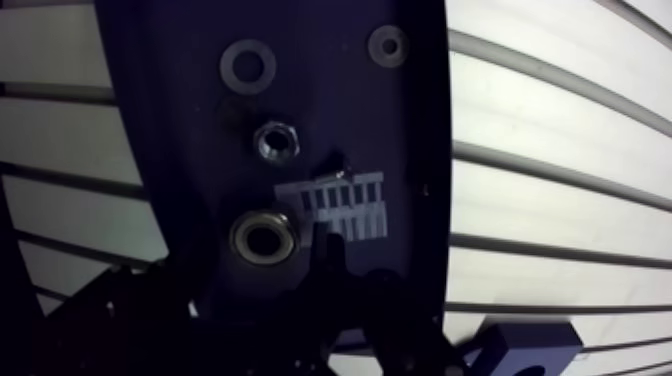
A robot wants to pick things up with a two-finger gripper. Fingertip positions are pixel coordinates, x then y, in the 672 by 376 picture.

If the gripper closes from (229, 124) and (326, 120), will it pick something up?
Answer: Yes

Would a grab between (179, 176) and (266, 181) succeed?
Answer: No

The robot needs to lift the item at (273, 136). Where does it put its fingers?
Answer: [[232, 124], [322, 151]]

